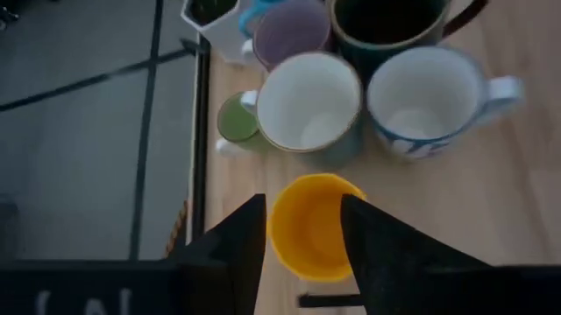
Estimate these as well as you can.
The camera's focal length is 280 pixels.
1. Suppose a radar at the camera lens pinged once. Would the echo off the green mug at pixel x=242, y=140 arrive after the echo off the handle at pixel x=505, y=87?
yes
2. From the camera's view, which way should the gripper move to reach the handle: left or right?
right
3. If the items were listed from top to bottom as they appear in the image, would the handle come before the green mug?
yes
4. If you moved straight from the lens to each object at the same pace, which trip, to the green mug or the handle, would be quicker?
the handle
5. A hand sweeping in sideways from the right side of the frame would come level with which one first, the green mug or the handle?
the handle
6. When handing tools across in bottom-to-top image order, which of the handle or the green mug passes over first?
the green mug
